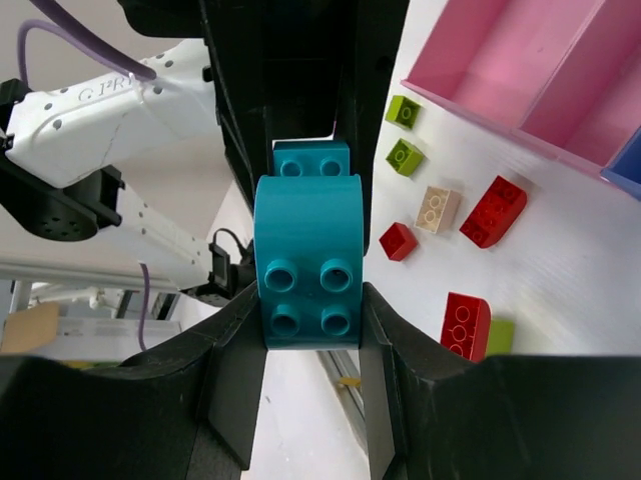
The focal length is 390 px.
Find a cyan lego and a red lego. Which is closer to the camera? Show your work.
Cyan lego: pixel (314, 157), depth ~ 16.0 cm
Red lego: pixel (504, 200), depth ~ 35.2 cm
Depths: 16.0 < 35.2
Answer: cyan lego
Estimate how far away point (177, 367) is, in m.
0.068
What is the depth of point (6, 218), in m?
0.720
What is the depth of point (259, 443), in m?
0.620
